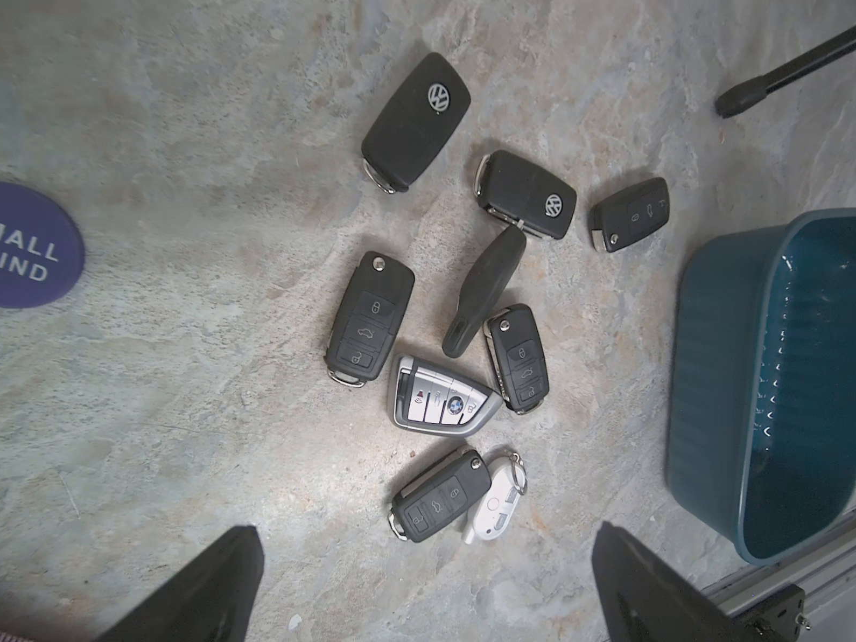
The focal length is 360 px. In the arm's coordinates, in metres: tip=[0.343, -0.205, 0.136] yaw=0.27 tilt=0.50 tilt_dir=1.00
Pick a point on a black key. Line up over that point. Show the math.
Black key: at (441, 500)
Spot straight below the gripper: (349, 397)
Error right in the picture ≈ 0.050 m
Error up in the picture ≈ -0.063 m
Picture right, in the arm's axes = (cos(yaw), sin(yaw)) = (cos(0.27), sin(0.27)) = (0.964, 0.267)
Picture up, in the arm's axes = (-sin(yaw), cos(yaw)) = (-0.267, 0.964)
Move = error right * picture right + error up * picture up = 0.050 * (0.964, 0.267) + (-0.063) * (-0.267, 0.964) = (0.065, -0.047) m
Goal = tip + move = (0.343, -0.205) + (0.065, -0.047) = (0.408, -0.252) m
Distance to move = sqrt(0.065^2 + (-0.047)^2) = 0.080 m
Already lined up (within 0.02 m)? 0.080 >= 0.02, so no
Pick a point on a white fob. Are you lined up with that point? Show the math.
White fob: at (496, 504)
Spot straight below the gripper: (349, 397)
Error right in the picture ≈ 0.092 m
Error up in the picture ≈ -0.078 m
Picture right, in the arm's axes = (cos(yaw), sin(yaw)) = (cos(0.27), sin(0.27)) = (0.964, 0.267)
Picture up, in the arm's axes = (-sin(yaw), cos(yaw)) = (-0.267, 0.964)
Move = error right * picture right + error up * picture up = 0.092 * (0.964, 0.267) + (-0.078) * (-0.267, 0.964) = (0.110, -0.051) m
Goal = tip + move = (0.343, -0.205) + (0.110, -0.051) = (0.453, -0.256) m
Distance to move = sqrt(0.110^2 + (-0.051)^2) = 0.121 m
Lined up (within 0.02 m)? 0.121 >= 0.02, so no
